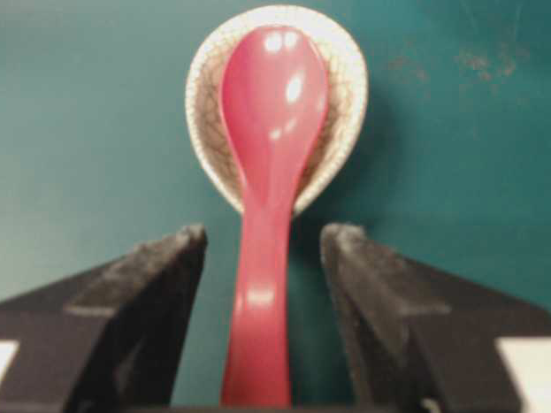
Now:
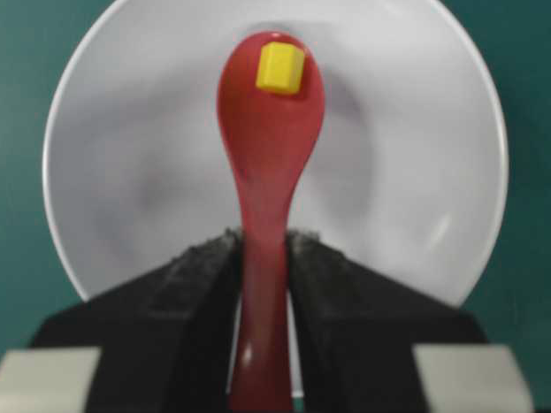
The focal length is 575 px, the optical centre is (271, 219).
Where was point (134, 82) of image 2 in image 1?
out of view
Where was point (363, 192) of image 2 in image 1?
out of view
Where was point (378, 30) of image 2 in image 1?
out of view
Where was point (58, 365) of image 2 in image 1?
out of view
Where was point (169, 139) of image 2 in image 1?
out of view
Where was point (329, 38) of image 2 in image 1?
out of view
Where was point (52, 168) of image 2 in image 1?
out of view
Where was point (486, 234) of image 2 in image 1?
out of view
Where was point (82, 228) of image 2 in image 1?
out of view
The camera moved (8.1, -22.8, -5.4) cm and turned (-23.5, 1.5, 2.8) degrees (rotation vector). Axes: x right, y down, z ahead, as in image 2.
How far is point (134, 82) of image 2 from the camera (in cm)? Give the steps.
Match in image 1: out of view, so can't triangulate
Depth ≈ 21.7 cm
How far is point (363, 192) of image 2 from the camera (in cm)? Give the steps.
Match in image 1: out of view, so can't triangulate
Depth ≈ 23.5 cm
